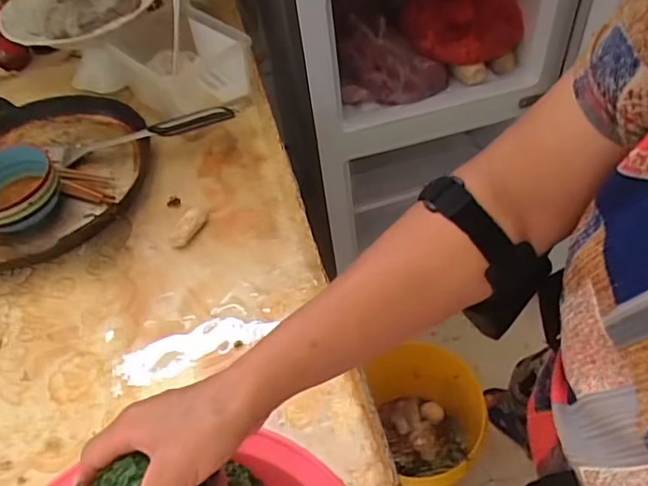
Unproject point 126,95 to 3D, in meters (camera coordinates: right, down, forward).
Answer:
(-0.365, -0.273, 0.999)

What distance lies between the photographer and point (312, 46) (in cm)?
88.1

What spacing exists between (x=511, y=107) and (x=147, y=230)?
73.8cm

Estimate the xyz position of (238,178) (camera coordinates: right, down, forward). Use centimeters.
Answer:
(-12.8, -9.8, 81.5)

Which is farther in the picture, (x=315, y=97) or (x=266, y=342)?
(x=315, y=97)

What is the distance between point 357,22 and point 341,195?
0.342 m

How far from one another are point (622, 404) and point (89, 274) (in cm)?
64.6

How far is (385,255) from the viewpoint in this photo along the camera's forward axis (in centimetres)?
34.6

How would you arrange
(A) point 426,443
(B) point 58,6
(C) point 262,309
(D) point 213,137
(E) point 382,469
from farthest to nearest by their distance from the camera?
1. (A) point 426,443
2. (B) point 58,6
3. (D) point 213,137
4. (C) point 262,309
5. (E) point 382,469

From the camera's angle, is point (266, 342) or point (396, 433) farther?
point (396, 433)

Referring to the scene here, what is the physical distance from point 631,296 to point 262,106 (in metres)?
0.768

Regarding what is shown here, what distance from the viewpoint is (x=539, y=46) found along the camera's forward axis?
38.24 inches

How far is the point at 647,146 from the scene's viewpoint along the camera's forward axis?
0.232 metres

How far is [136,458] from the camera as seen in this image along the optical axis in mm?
343

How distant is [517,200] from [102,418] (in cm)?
49.4

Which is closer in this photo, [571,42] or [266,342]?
[266,342]

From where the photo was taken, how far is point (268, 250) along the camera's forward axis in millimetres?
721

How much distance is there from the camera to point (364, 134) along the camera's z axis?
3.459 feet

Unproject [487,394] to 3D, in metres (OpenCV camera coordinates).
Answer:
(0.387, 0.356, 1.320)

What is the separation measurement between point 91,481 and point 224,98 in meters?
0.718

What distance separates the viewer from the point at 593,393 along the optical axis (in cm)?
29.7

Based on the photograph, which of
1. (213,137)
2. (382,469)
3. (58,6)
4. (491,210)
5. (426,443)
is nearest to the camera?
(491,210)

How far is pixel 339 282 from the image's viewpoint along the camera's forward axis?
0.349 meters
